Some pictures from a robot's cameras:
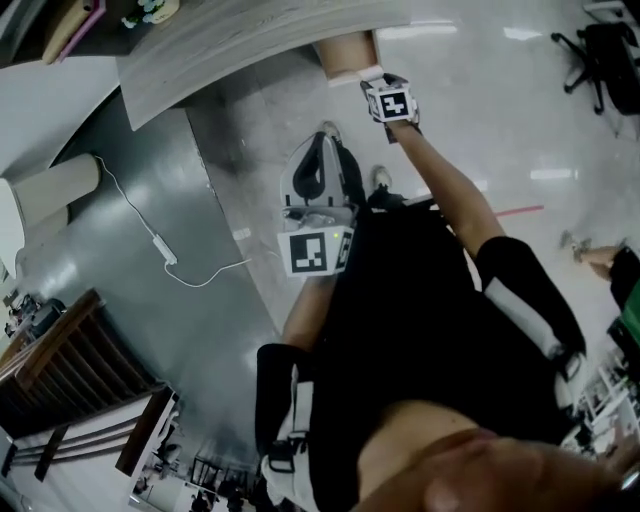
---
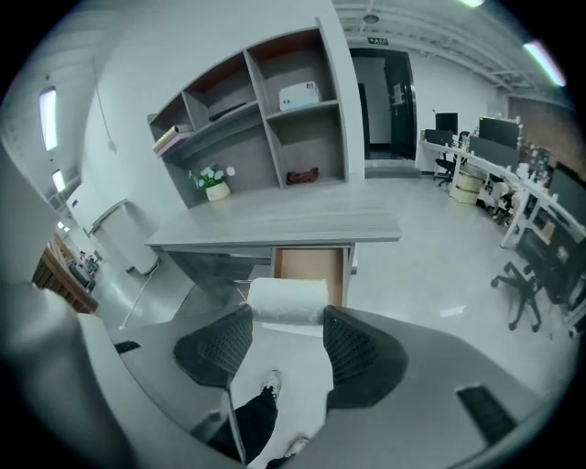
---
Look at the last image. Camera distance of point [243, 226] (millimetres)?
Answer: ~338 millimetres
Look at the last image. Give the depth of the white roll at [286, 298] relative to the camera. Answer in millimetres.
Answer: ~106 millimetres
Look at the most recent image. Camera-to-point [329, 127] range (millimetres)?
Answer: ~407 millimetres
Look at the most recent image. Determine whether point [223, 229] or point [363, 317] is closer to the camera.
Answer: point [363, 317]
